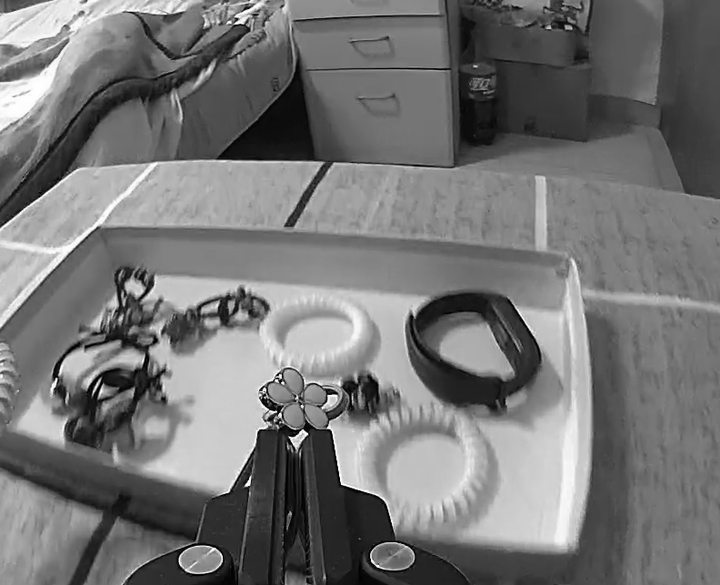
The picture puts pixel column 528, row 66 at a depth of one hundred forty centimetres.
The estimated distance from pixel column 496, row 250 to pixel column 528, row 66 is one hundred thirty-four centimetres.
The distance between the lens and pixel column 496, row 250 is twenty-six centimetres.
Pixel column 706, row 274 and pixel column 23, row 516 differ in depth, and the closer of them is pixel column 23, row 516.
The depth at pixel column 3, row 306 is thirty-one centimetres.
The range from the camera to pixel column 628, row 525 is eighteen centimetres.
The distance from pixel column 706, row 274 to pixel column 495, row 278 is thirteen centimetres.
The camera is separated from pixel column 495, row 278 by twenty-seven centimetres.
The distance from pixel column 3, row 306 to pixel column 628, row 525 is thirty-seven centimetres.
